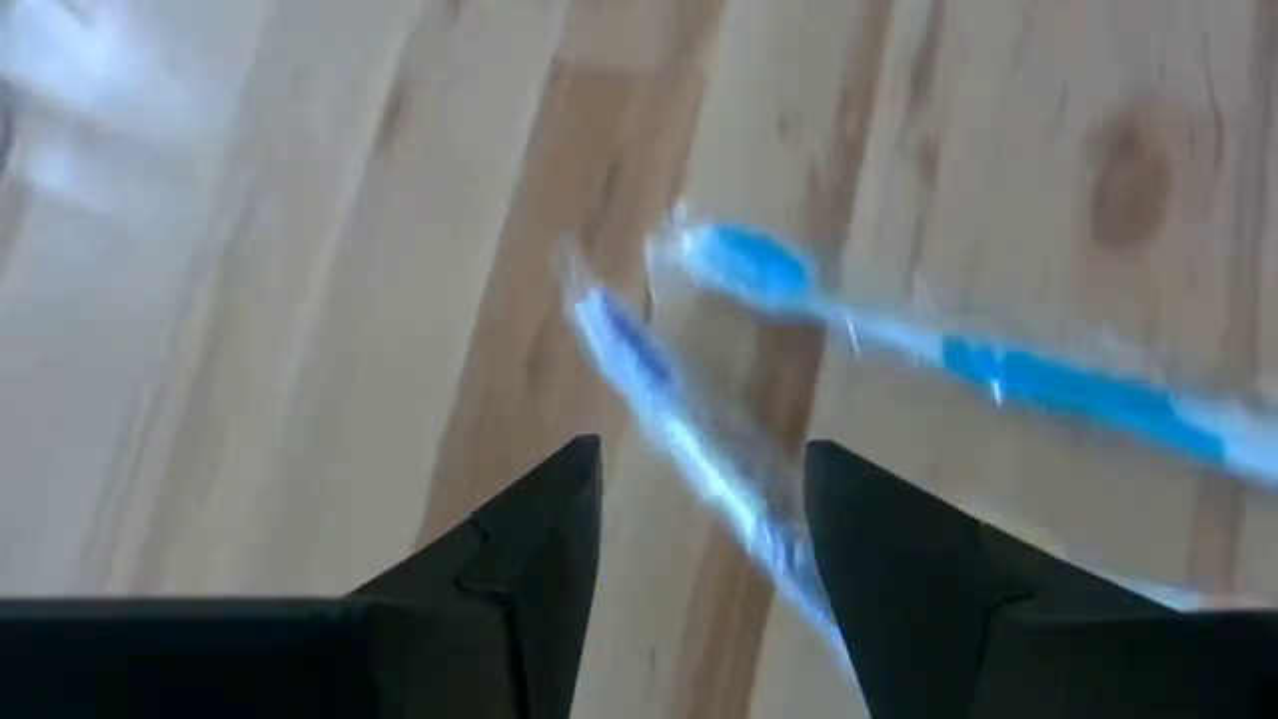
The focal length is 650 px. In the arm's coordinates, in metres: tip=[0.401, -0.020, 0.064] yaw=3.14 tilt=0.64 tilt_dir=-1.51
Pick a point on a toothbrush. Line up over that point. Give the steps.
Toothbrush: at (733, 258)
Spot straight below the gripper: (696, 501)
Error right in the picture ≈ 0.010 m
Error up in the picture ≈ 0.055 m
Picture right, in the arm's axes = (cos(yaw), sin(yaw)) = (cos(3.14), sin(3.14)) = (-1.000, 0.002)
Picture up, in the arm's axes = (-sin(yaw), cos(yaw)) = (-0.002, -1.000)
Move = error right * picture right + error up * picture up = 0.010 * (-1.000, 0.002) + 0.055 * (-0.002, -1.000) = (-0.010, -0.055) m
New position = tip + move = (0.401, -0.020) + (-0.010, -0.055) = (0.391, -0.075) m
Length of the move = sqrt((-0.010)^2 + (-0.055)^2) = 0.056 m
Already lined up (within 0.02 m)? 0.056 >= 0.02, so no
